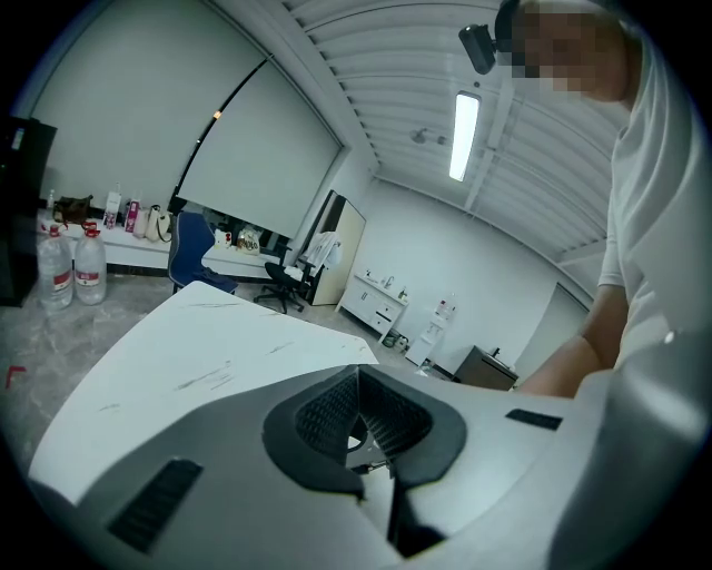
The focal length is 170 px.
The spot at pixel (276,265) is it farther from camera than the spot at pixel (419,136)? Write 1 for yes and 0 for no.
1

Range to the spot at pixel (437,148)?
1.87 m

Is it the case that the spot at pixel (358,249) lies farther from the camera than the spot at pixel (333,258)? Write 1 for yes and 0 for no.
1

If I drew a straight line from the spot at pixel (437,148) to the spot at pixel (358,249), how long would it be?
2.29 m

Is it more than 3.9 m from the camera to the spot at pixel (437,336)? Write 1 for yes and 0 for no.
0

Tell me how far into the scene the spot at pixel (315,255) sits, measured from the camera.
2.24 m

